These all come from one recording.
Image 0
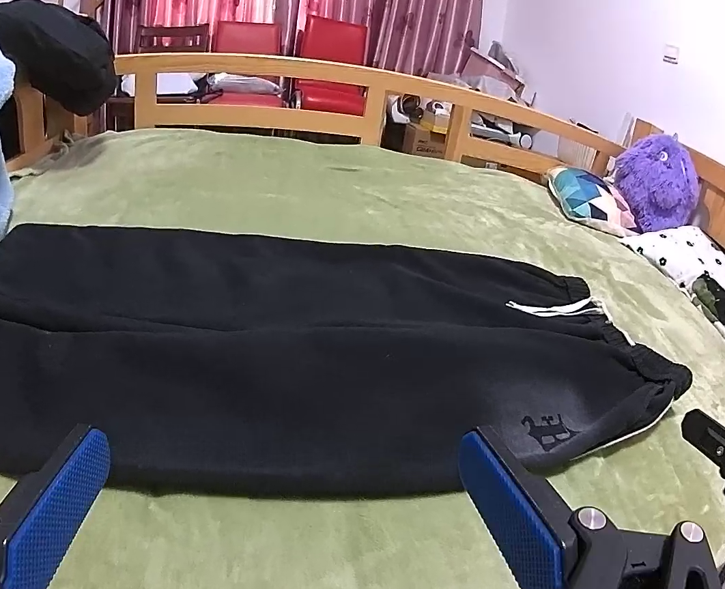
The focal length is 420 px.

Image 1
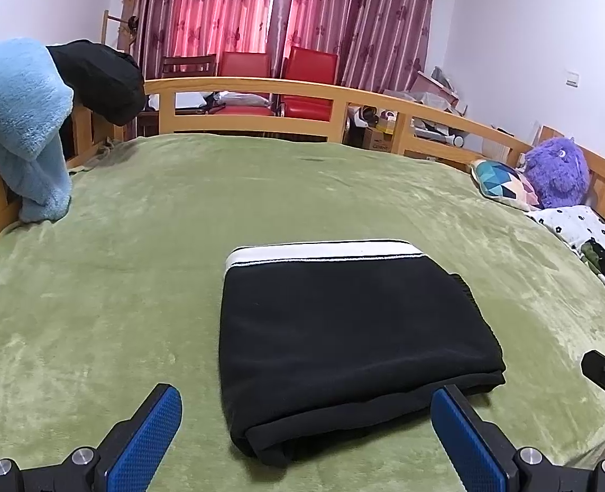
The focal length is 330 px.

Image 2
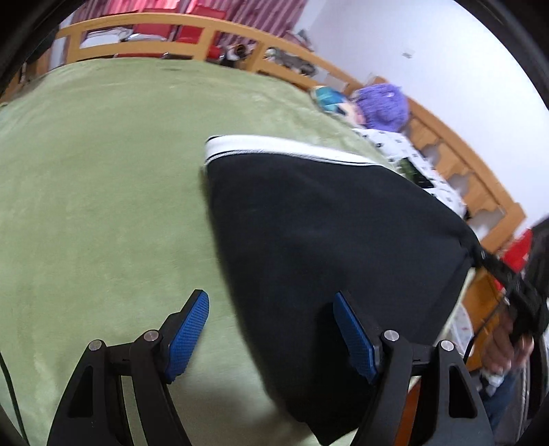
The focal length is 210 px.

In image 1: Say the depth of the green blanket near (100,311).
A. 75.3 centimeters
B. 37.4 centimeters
B
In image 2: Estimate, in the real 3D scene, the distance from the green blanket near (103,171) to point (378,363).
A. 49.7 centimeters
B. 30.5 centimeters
B
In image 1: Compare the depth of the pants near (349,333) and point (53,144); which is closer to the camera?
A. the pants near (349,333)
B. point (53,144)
A
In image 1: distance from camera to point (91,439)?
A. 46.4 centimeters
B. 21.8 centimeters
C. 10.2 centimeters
B
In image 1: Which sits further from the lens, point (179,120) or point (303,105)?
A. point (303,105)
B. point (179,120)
A
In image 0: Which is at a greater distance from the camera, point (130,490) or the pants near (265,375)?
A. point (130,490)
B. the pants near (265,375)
B
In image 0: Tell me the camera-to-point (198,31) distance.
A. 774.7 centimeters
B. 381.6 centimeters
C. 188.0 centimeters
C
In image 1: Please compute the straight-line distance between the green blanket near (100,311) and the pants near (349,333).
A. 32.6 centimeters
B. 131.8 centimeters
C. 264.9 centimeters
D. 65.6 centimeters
A
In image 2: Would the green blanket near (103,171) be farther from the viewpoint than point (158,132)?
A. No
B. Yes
A
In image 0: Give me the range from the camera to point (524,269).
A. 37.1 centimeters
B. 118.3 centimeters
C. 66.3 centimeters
C
